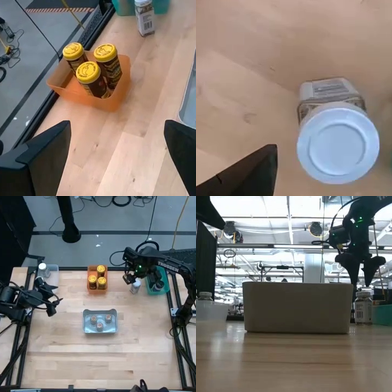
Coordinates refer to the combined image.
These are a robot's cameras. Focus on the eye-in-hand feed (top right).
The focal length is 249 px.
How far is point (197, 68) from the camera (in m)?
0.219
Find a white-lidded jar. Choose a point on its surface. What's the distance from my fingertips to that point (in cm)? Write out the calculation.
Where the fingertips would meet: pixel (343, 152), depth: about 10.9 cm
White-lidded jar: pixel (337, 141), depth: about 12.9 cm
Forward = object depth - fingertip depth = 12.9 - 10.9 = 2.0 cm
Right of the fingertips: about -0.1 cm
Down from the fingertips: about -0.2 cm
Total distance = sqrt(forward^2 + right^2 + down^2) = sqrt(2.0^2 + (-0.1)^2 + (-0.2)^2) = 2.0 cm
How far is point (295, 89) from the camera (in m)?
0.228
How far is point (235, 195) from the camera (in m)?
0.066
